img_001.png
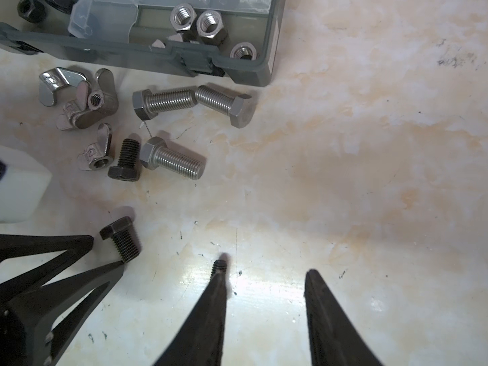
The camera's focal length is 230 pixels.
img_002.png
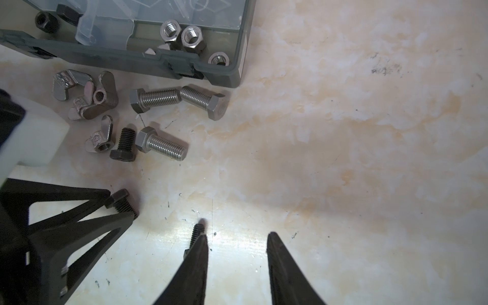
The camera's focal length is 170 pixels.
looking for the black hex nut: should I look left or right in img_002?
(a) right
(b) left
b
